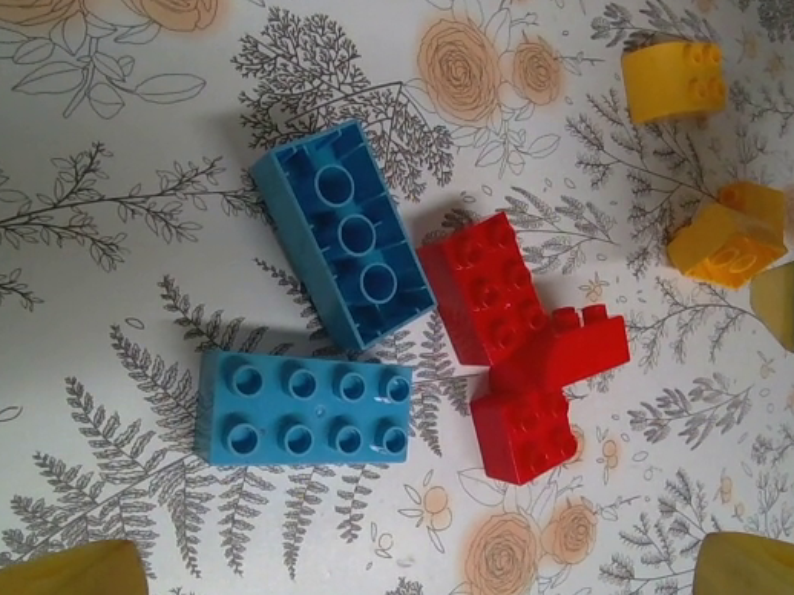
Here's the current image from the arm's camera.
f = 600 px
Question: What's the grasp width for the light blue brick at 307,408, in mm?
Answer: Approximately 31 millimeters.

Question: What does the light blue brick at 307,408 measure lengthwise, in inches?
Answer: Approximately 2.6 inches.

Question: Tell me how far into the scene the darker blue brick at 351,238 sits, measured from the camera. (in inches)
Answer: Approximately 7.4 inches.

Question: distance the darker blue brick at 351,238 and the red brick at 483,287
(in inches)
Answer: Approximately 2.0 inches.

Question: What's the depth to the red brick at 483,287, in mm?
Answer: Approximately 208 millimeters.

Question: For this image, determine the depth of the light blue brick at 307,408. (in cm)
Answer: Approximately 17.7 centimeters.

